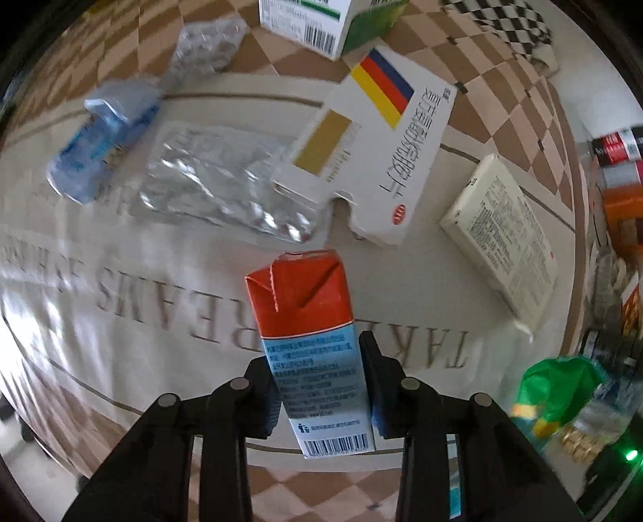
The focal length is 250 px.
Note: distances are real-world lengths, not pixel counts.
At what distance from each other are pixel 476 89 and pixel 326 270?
24.2 cm

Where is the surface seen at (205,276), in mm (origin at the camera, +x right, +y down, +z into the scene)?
(-65, 2, 125)

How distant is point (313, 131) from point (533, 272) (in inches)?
8.45

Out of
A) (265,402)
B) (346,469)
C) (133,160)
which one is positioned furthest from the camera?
(346,469)

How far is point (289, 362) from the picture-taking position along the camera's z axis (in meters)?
0.086

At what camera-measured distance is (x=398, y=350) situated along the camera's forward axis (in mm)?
150

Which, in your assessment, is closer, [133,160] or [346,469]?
[133,160]

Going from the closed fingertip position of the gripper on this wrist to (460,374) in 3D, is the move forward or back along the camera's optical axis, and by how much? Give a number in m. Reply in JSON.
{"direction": "forward", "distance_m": 0.028}

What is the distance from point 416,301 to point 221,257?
0.122 metres

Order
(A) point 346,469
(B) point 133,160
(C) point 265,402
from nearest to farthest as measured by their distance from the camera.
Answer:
(C) point 265,402 < (B) point 133,160 < (A) point 346,469

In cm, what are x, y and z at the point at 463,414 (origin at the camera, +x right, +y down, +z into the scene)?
(4.8, 4.8, 6.3)

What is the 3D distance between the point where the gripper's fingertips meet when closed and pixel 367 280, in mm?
42

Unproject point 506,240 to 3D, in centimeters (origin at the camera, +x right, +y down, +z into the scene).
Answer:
(14.4, -2.5, 15.3)

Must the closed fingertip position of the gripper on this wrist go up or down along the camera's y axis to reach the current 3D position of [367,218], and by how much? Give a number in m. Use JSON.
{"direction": "up", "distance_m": 0.065}

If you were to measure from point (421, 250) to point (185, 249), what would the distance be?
0.144 m

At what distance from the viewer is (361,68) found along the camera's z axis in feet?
0.435

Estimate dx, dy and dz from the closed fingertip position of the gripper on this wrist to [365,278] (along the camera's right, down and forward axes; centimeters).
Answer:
(2.5, -3.1, 1.4)

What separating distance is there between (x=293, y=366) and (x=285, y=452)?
0.104m

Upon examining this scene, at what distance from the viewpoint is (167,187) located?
0.122 metres

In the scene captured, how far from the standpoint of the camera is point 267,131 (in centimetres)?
13.2

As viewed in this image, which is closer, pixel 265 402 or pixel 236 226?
pixel 265 402

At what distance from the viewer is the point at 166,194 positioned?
0.400 ft

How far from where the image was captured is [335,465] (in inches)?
5.57

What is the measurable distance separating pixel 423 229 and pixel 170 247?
0.159m

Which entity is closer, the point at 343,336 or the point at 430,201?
the point at 343,336

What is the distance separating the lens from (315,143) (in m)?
0.131

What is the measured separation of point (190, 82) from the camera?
118 millimetres
